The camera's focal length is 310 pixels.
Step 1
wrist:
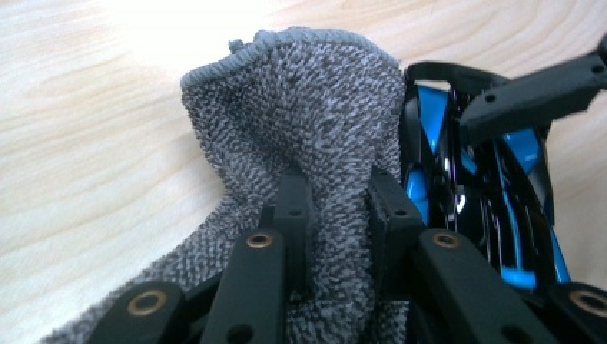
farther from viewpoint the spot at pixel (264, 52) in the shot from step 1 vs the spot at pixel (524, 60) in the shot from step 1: the spot at pixel (524, 60) in the shot from step 1
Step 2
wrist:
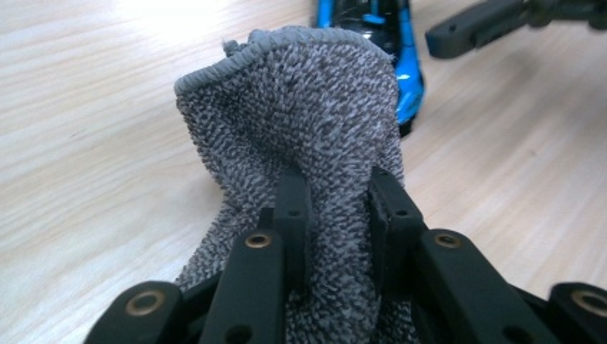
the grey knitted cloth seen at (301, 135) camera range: 8.3 cm
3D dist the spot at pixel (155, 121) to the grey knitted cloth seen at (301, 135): 11.1 cm
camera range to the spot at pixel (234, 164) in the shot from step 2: 9.5 cm
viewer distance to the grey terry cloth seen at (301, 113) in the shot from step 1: 8.1 cm
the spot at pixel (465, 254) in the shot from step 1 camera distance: 6.1 cm
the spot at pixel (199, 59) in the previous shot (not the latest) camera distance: 15.1 cm
